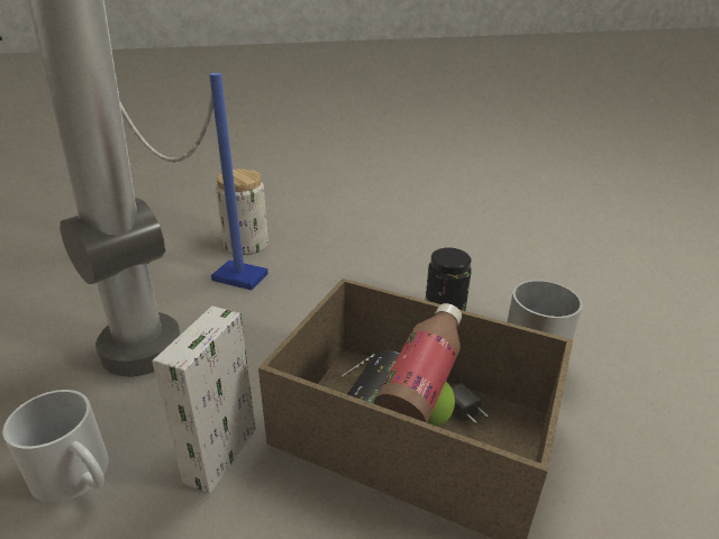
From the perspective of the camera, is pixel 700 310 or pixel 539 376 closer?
pixel 539 376

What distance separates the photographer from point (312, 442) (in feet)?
1.92

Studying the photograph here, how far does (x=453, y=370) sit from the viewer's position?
701 millimetres

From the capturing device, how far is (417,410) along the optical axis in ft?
1.68

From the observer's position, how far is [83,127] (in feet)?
1.79

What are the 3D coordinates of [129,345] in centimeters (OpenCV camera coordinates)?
(-31.3, 10.3, 71.6)

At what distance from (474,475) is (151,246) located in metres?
0.46

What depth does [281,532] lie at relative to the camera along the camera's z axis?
53.1 centimetres

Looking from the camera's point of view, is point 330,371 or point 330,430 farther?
point 330,371

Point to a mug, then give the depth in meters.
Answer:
[61, 457], 0.529 meters

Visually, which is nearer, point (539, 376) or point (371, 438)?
point (371, 438)

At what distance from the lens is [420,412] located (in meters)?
0.51

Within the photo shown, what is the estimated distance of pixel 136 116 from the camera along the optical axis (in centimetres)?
180.8

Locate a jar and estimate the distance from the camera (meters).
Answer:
[246,210], 0.954 meters

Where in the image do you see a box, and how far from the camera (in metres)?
(207,396), 0.521 metres

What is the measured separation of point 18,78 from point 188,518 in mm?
2439

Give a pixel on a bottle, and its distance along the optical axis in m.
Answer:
[422, 366], 0.539 m

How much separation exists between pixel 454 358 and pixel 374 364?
117 mm

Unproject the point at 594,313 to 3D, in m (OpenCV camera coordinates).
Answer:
(0.385, 0.073, 0.860)

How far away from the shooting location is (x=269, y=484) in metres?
0.58

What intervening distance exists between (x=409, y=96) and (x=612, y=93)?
863mm
